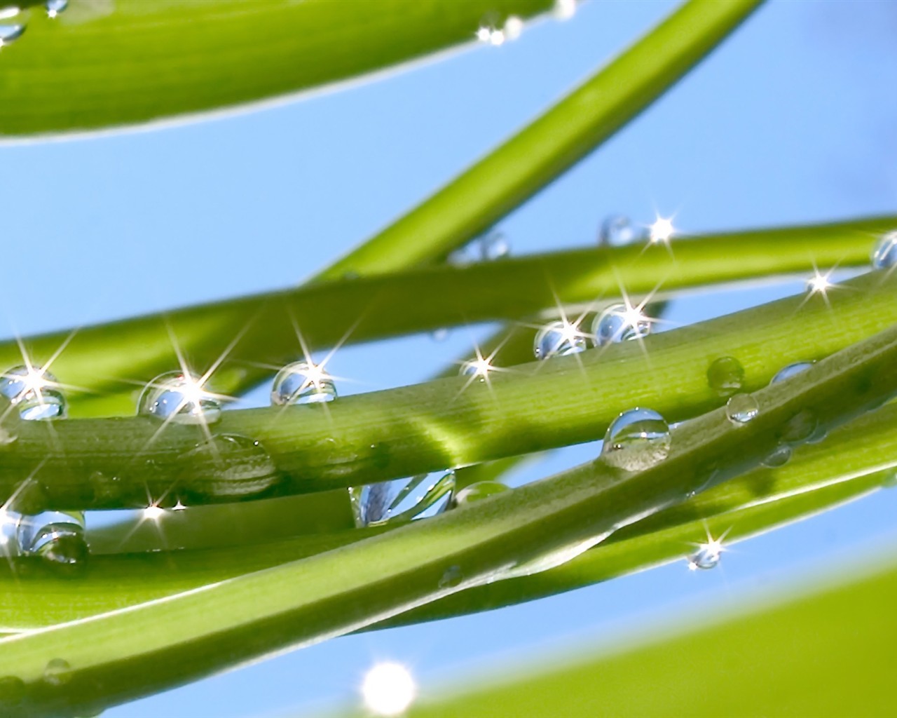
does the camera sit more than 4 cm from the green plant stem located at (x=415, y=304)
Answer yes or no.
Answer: yes
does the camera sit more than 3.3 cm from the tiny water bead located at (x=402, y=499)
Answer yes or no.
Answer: yes
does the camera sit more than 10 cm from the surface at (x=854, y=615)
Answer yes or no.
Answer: no
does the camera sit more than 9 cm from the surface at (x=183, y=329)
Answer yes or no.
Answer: no
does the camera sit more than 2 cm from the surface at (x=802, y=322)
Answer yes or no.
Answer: yes
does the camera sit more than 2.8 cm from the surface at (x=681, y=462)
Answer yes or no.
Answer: yes
